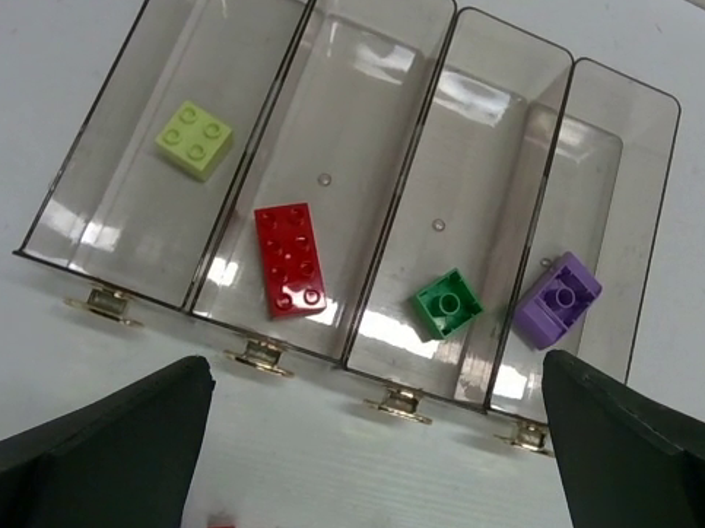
Operator: To crop the purple brick at (559, 298) out of this picture while leaving the green lego brick at (196, 140) in, which edge, left or right, should the crop come from?
Robot: Right.
Operator: Is pulling the purple brick at (559, 298) to the left in the photo a way to move it away from the green lego brick at (196, 140)?
Robot: No.
Operator: Zoomed in at the bottom of this image and scrolling up, which of the green lego brick at (196, 140) or the purple brick at (559, 298) comes into view first?
Robot: The purple brick.
